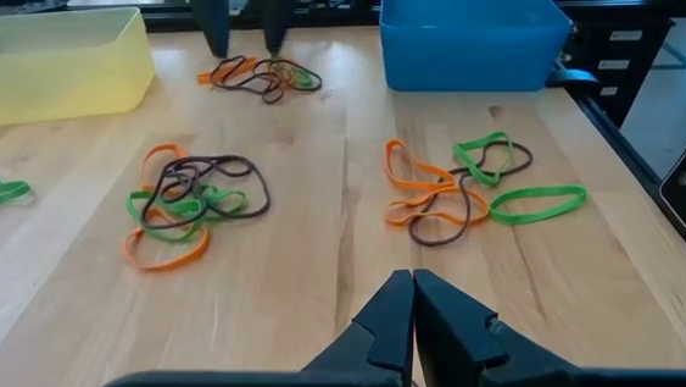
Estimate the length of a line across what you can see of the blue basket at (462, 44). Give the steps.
Physical span ≈ 17.3 cm
Edge pixels: (383, 45), (562, 45)
Span in pixels = 562 − 383 = 179 px
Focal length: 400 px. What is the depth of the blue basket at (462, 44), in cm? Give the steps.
Depth = focal length × physical span ÷ span in pixels = 400 × 17.3 ÷ 179 = 38.7 cm
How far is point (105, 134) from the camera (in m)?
0.374
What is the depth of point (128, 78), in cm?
39.5
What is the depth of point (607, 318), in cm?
22.3
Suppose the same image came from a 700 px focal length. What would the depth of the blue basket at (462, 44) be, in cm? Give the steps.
Depth = focal length × physical span ÷ span in pixels = 700 × 17.3 ÷ 179 = 67.7 cm
